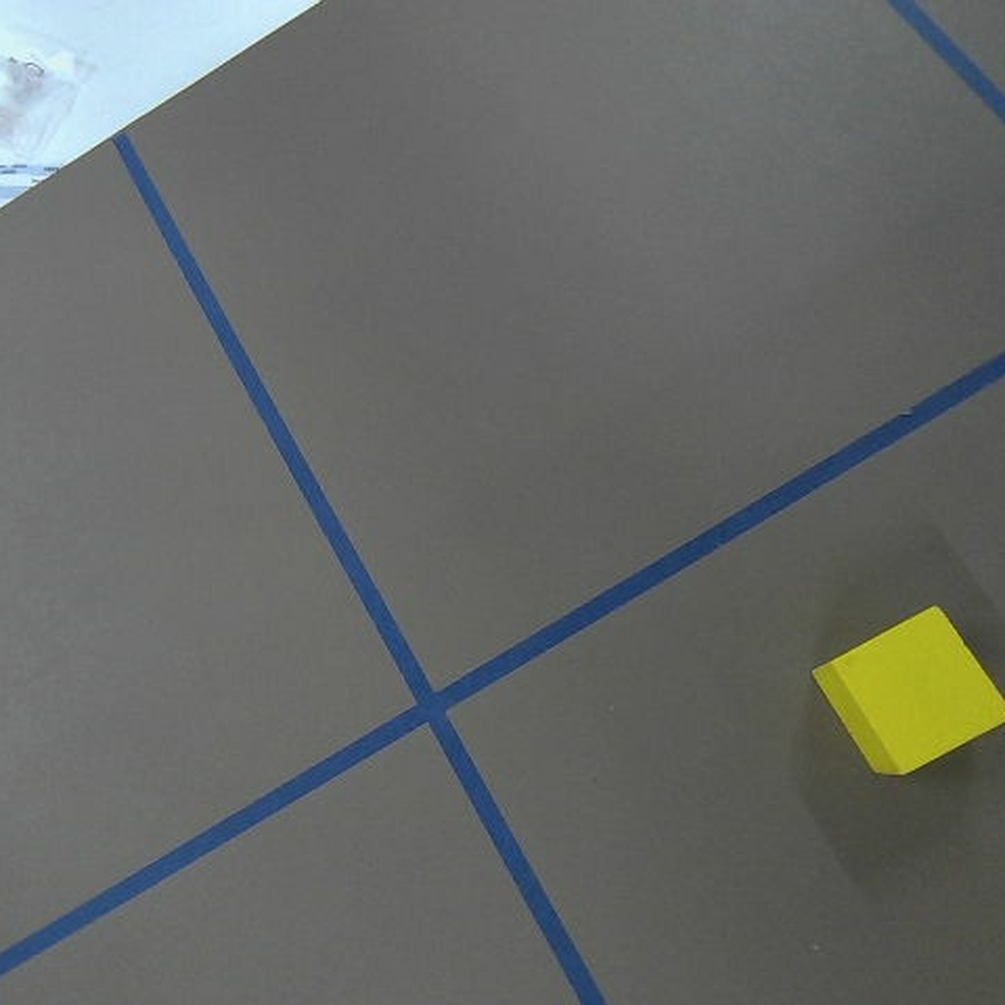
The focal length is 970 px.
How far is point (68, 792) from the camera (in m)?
0.51
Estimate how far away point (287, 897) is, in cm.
47.4
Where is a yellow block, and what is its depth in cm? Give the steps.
Position in the image: (911, 696)
Edge pixels: (849, 729), (975, 660)
Span in the image = √((975 − 849)² + (729 − 660)²) = 144 px
Actual span ≈ 5.9 cm
Depth = focal length × actual span ÷ span in the image = 970 × 5.9 ÷ 144 = 39.7 cm
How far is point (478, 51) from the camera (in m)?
0.56
